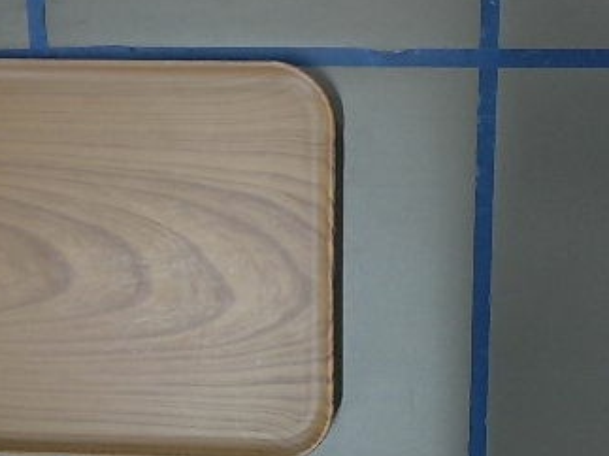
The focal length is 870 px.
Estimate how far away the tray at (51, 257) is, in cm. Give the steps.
Physical size ≈ 22.3 cm
Edge pixels: (52, 451), (56, 61)
Size in pixels = √((56 − 52)² + (451 − 61)²) = 390 px
Distance from the camera = focal length × physical size / size in pixels = 870 × 22.3 / 390 = 49.7 cm
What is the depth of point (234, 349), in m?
0.49
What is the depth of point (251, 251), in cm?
48.4
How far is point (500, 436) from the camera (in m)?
0.50
